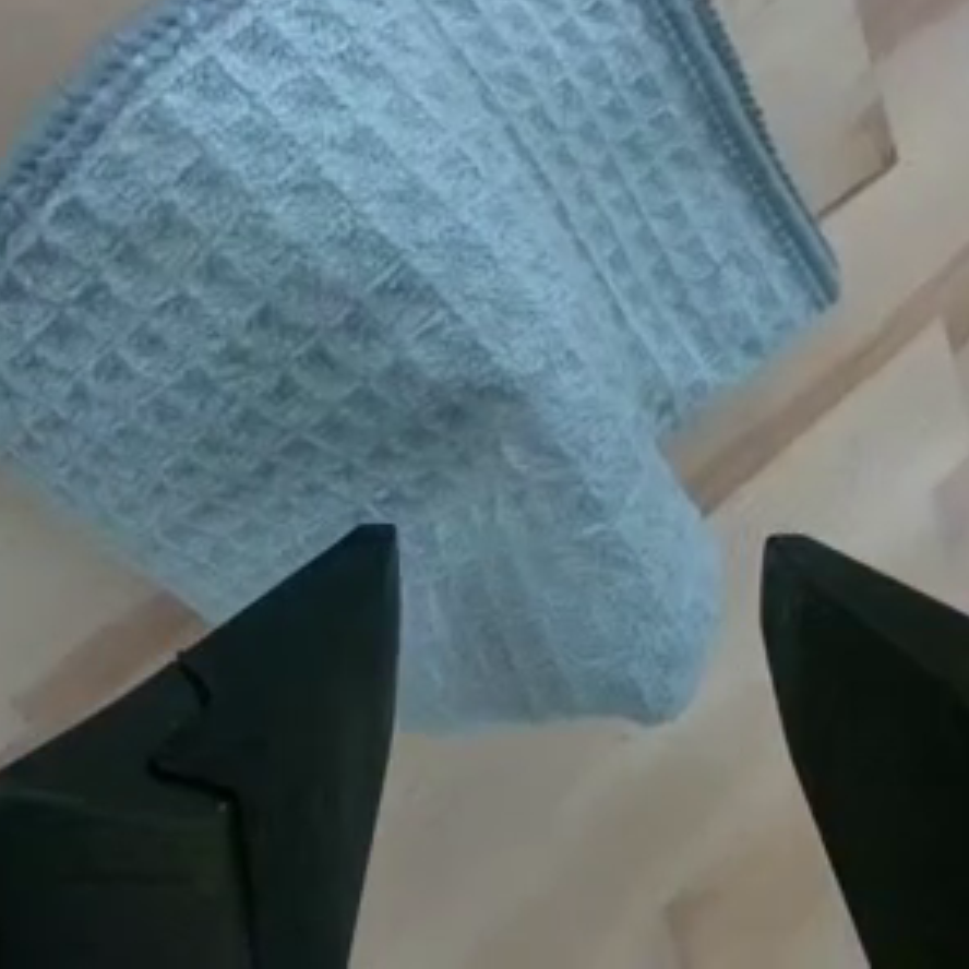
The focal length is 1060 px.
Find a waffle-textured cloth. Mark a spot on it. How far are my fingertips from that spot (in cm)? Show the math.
Where the fingertips would meet: at (585, 576), depth ≈ 11.0 cm
Waffle-textured cloth: at (387, 243), depth ≈ 13.0 cm
Ahead = object depth - fingertip depth = 13.0 - 11.0 = 2.0 cm
Right of the fingertips ≈ -2.2 cm
Down from the fingertips ≈ -3.7 cm
Straight-line distance = sqrt(ahead^2 + right^2 + down^2) = sqrt(2.0^2 + (-2.2)^2 + (-3.7)^2) = 4.7 cm
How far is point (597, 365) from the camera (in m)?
0.146
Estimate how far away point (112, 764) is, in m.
0.061
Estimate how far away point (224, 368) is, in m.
0.137
